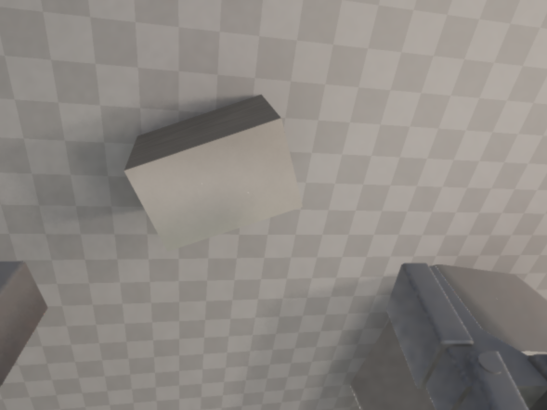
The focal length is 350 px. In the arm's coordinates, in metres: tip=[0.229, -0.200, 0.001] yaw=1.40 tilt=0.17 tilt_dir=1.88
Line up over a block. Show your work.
Block: pixel (214, 172)
Where the gripper would land: (207, 197)
Error right in the picture ≈ 0.004 m
Error up in the picture ≈ 0.011 m
Picture right, in the arm's axes = (cos(yaw), sin(yaw)) = (cos(1.40), sin(1.40)) = (0.170, 0.985)
Picture up, in the arm's axes = (-sin(yaw), cos(yaw)) = (-0.985, 0.170)
Move = error right · picture right + error up · picture up = 0.004 · (0.170, 0.985) + 0.011 · (-0.985, 0.170) = (-0.010, 0.006) m
Goal = tip + move = (0.229, -0.200) + (-0.010, 0.006) = (0.219, -0.194) m
Distance to move = √((-0.010)² + 0.006²) = 0.012 m
Lined up before moving (within 0.02 m)? 0.012 < 0.02, so yes
